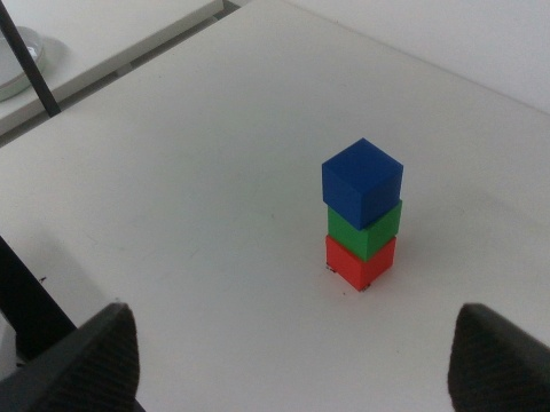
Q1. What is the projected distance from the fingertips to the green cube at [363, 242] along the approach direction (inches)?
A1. Roughly 12.9in.

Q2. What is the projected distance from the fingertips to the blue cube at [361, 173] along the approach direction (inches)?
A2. Roughly 12.3in.

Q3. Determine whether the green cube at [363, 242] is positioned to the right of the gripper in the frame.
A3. yes

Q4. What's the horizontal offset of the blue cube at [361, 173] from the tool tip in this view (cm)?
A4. Maybe 7.1cm right.

